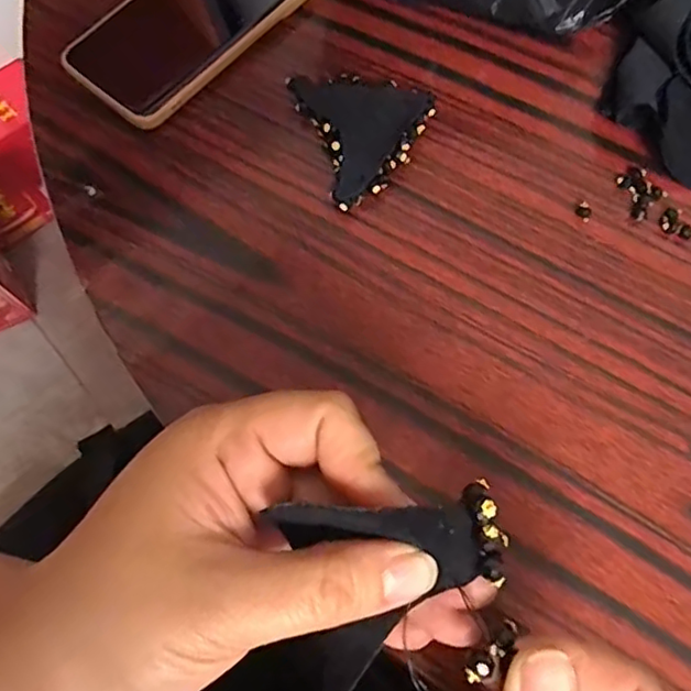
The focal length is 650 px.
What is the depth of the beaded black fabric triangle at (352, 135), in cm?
35.5
